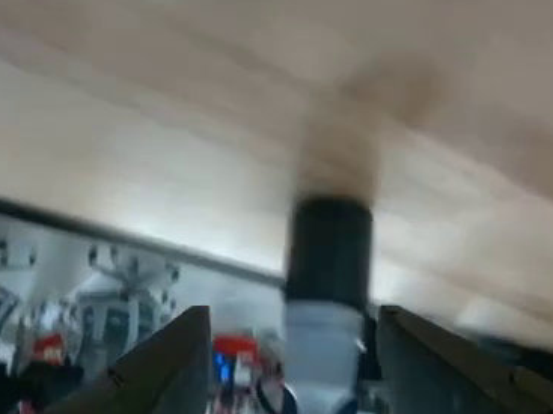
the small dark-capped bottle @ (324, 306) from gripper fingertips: 1.0 centimeters
